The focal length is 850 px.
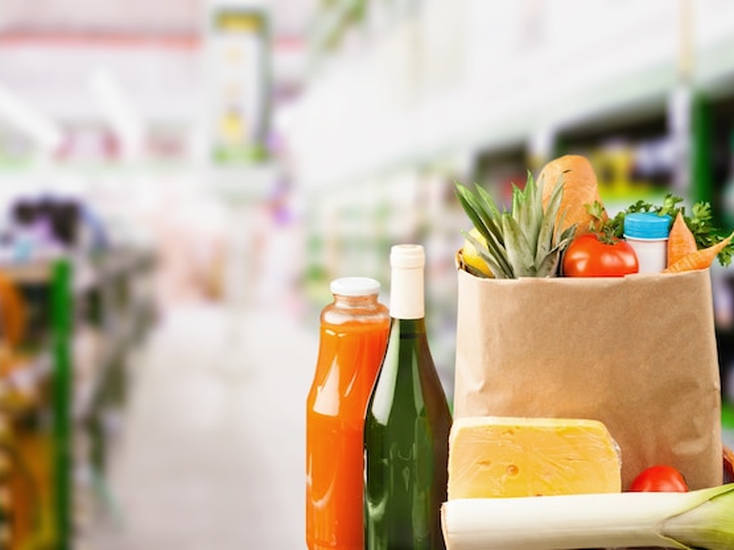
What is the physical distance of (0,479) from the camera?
2.97 metres

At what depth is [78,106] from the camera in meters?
14.3

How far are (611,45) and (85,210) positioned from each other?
119 inches

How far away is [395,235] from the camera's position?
5531 millimetres

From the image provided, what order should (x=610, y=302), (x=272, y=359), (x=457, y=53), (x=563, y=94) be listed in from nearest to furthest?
(x=610, y=302)
(x=563, y=94)
(x=457, y=53)
(x=272, y=359)

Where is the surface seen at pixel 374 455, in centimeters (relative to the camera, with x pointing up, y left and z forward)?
(-19, -1, 90)

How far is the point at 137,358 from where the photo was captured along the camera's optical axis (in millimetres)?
8500

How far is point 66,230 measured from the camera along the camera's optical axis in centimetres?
391

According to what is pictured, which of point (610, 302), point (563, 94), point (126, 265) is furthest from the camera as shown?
point (126, 265)

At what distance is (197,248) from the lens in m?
14.5

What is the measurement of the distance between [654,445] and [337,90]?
24.7 feet

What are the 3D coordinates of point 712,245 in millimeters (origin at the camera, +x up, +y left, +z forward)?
(32, -375, 927)

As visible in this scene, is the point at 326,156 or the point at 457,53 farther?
the point at 326,156

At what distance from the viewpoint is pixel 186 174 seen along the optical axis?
48.9 ft

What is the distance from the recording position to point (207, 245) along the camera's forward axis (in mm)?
14469

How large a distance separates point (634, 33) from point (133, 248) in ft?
20.6

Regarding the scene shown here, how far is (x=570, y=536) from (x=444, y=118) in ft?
11.8

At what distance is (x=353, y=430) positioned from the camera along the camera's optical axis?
960 millimetres

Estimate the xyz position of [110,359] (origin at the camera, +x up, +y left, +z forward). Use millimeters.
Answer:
(-463, 1406, 4672)

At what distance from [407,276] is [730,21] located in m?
1.47

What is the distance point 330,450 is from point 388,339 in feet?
0.50

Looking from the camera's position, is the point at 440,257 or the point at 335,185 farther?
the point at 335,185

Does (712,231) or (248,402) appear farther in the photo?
(248,402)
